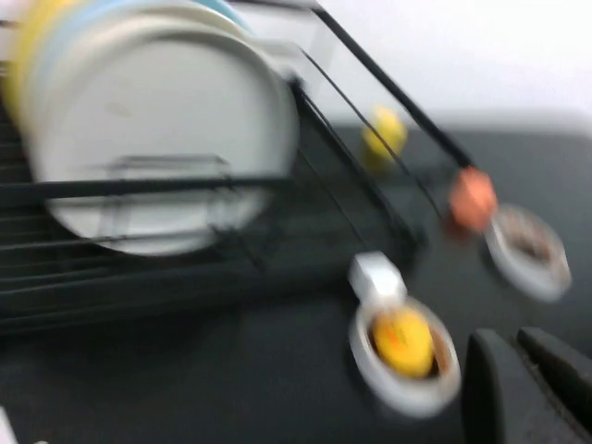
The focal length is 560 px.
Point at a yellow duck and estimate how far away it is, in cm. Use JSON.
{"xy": [401, 333], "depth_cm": 49.9}
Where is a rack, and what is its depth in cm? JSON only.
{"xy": [327, 213], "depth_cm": 63.5}
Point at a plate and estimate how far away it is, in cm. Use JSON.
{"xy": [163, 96], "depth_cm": 42.0}
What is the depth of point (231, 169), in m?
0.500
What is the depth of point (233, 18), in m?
0.436
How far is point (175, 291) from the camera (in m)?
0.466
